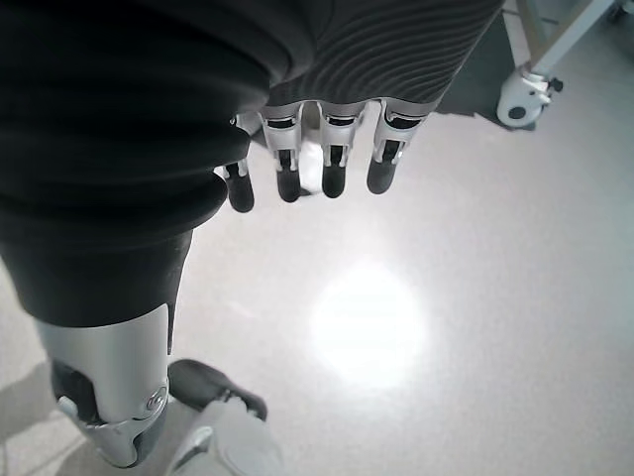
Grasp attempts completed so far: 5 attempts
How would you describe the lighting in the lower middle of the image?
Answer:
A bright, overexposed glare
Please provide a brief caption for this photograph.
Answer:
Robotic hand above a pale floor
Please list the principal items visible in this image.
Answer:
Robotic fingers, robotic thumb, metal frame, floor
How far is the floor at x=416, y=328 to the point at x=330, y=236? I need it in meters.
Answer:
0.248 m.
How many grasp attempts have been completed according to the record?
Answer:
5 attempts
Does the floor at x=416, y=328 fall at a range of less than 0.3 m from the camera?
Answer:
No.
